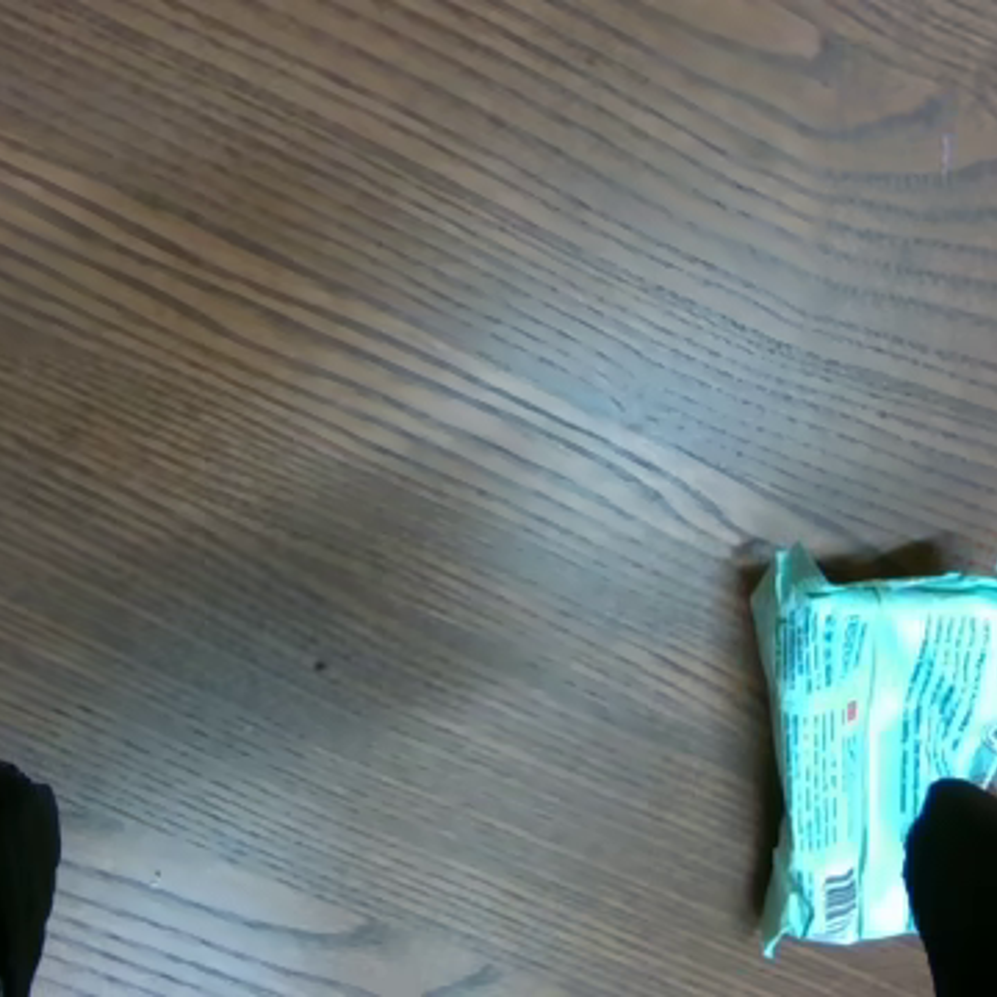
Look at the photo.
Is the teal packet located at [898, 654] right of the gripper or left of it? Right
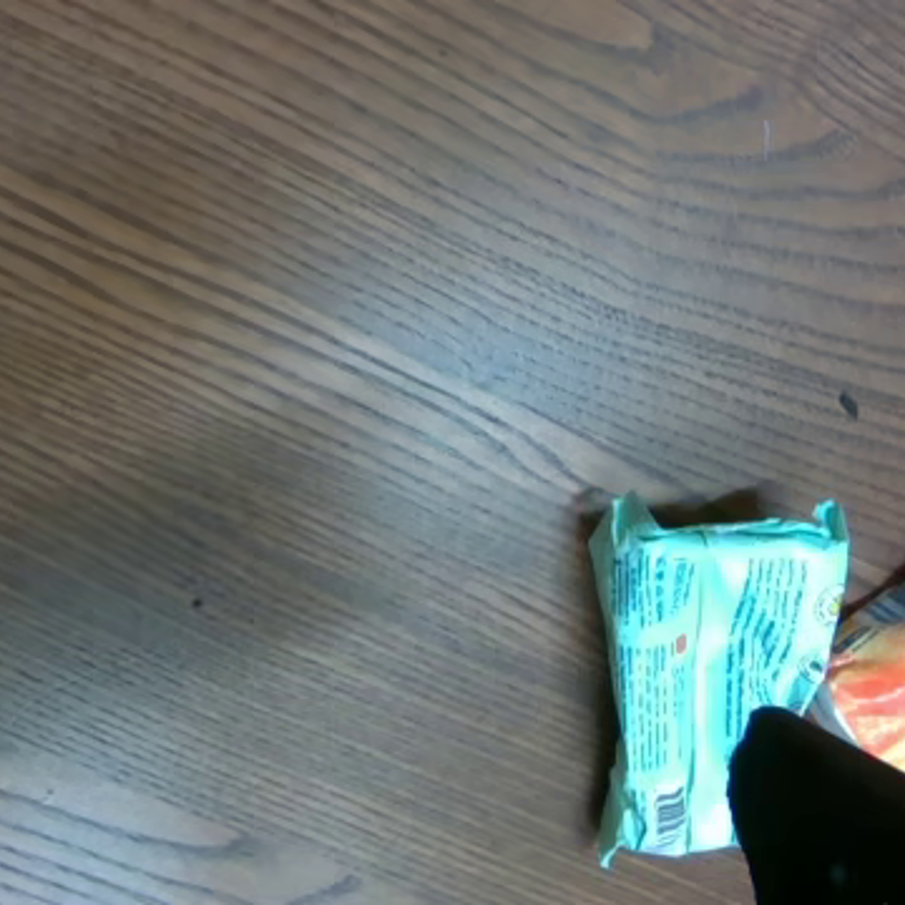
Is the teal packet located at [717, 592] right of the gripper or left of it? Right
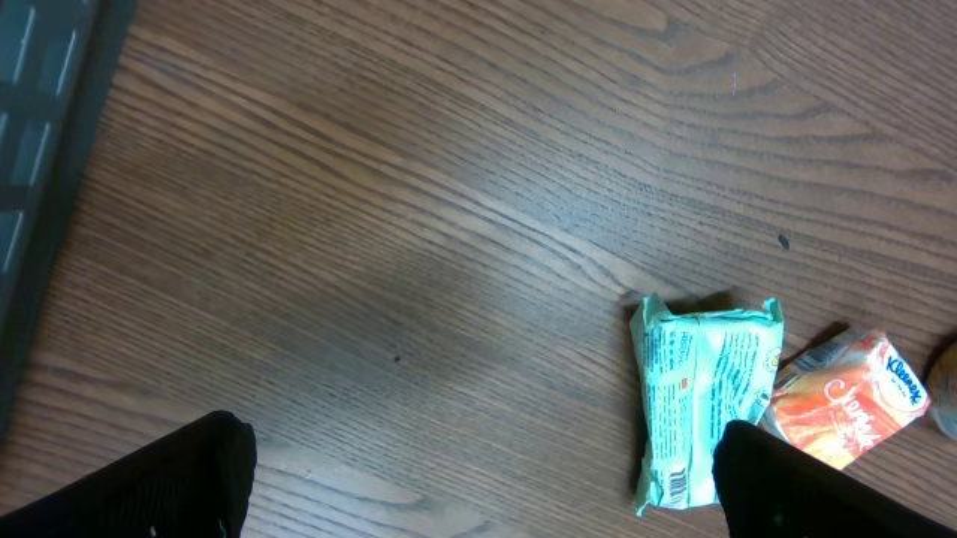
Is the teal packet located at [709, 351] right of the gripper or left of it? Right
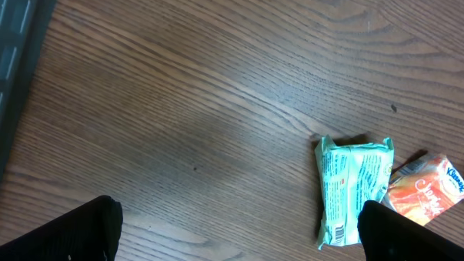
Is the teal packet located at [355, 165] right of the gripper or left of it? Right
